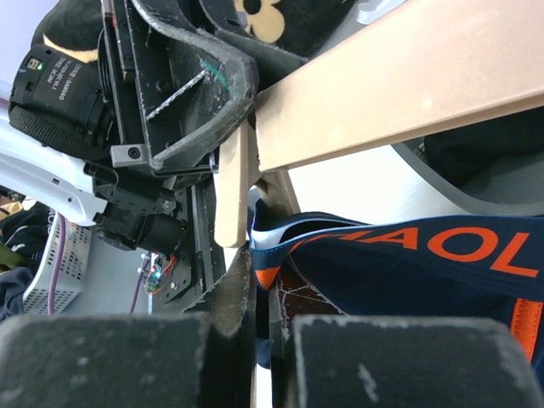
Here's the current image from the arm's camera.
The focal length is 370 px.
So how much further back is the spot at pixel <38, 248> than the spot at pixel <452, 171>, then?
47.1 cm
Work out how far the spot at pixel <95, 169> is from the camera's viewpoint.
29.7 cm
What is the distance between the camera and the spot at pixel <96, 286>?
74.4 cm
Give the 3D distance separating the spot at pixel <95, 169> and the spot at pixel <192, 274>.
25.4 cm
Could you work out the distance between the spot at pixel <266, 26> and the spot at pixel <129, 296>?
47.7 cm
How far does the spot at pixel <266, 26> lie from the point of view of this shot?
46.2 cm
